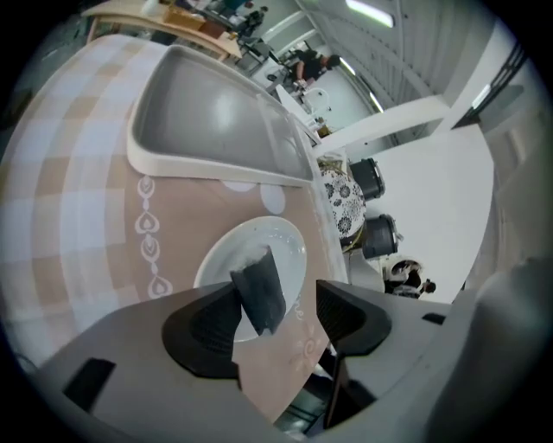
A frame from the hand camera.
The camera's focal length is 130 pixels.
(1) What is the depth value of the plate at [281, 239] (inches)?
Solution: From where the picture was taken, the plate at [281, 239] is about 6.9 in away.
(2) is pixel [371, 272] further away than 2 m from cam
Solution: no
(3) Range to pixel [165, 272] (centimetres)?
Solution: Pixel [165, 272] appears at a camera distance of 7.5 cm.
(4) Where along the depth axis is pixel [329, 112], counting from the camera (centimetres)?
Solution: Relative to the camera, pixel [329, 112] sits at a depth of 419.3 cm.
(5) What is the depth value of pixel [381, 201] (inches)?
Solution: Measured from the camera, pixel [381, 201] is 71.9 in away.
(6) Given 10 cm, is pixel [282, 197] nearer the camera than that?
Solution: no
